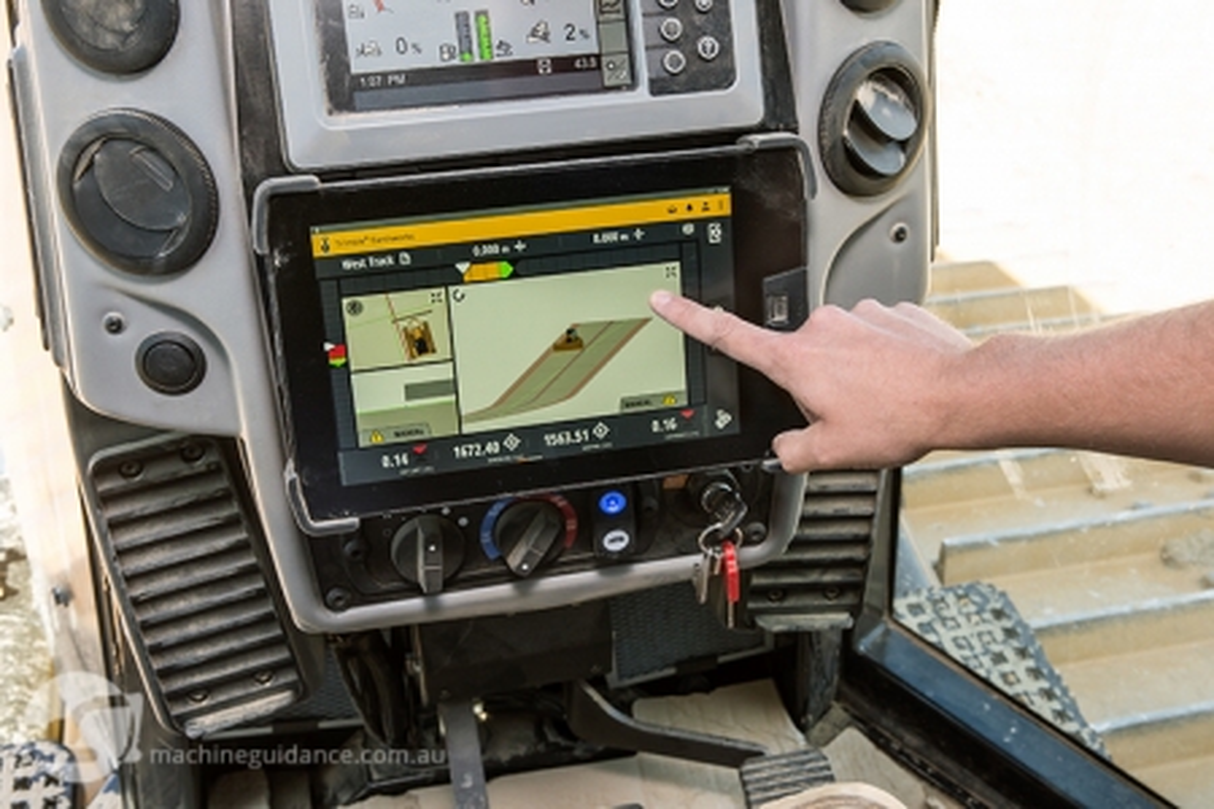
Operator: Measure the screen frame near 567,182 for me, longest side. Answer in centimetres.
Robot: 27.4 cm
Operator: How far away does the lower touchscreen display near 522,335 sit from the point where this was shot in centimetres?
Robot: 96.9 cm
Operator: Estimate the actual length of the black control panel near 524,537. Answer in centimetres.
Robot: 24.3 cm
